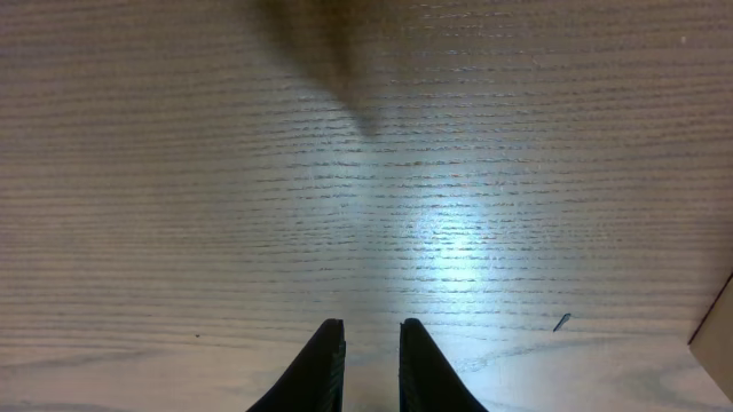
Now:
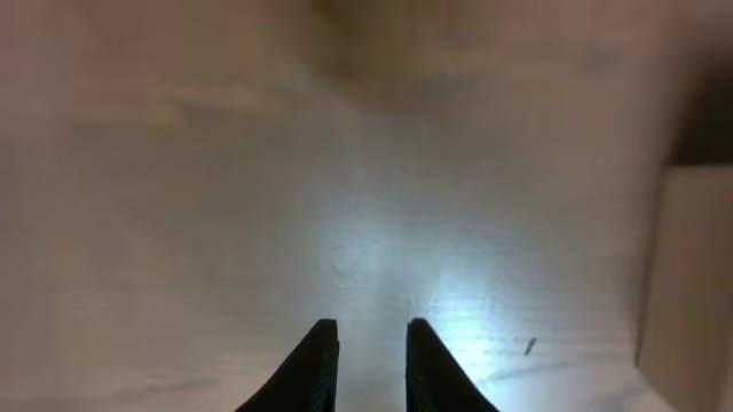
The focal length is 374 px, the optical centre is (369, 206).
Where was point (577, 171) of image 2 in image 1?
[693, 89]
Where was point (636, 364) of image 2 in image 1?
[689, 343]
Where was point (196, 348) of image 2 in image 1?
[133, 320]
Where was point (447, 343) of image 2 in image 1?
[455, 318]
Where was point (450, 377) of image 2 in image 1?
on the gripper
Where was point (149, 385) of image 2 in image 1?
[86, 356]
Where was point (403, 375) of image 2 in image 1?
[398, 350]
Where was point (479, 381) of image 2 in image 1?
[489, 357]
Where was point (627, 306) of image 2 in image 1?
[703, 278]
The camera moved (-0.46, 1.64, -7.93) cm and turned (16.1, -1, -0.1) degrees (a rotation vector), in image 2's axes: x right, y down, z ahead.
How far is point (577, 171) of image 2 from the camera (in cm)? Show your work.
In image 1: (693, 89)
Lens distortion: small
With the camera's turn undone = (693, 89) rotated by (-16.1, 1, 0.1) degrees = (689, 197)
Parallax in x = 689 − 577 = 112 px
Pixels from centre = 689 − 369 = 320 px
Depth = (focal length × move right − pixels from centre × move ahead) ÷ parallax = (374 × (-0.46) − 320 × (-7.93)) ÷ 112 = (-172.04 − (-2537.6)) ÷ 112 = 2365.56 ÷ 112 = 21.1 cm
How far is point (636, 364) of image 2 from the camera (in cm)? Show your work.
In image 1: (689, 343)
Lens distortion: small
With the camera's turn undone = (689, 343) rotated by (-16.1, 1, 0.1) degrees = (755, 485)
Parallax in y = 485 − 364 = 121 px
Pixels from centre = 485 − 206 = 279 px
Depth = (focal length × move down − pixels from centre × move ahead) ÷ parallax = (374 × 1.64 − 279 × (-7.93)) ÷ 121 = (613.36 − (-2212.47)) ÷ 121 = 2825.83 ÷ 121 = 23.4 cm
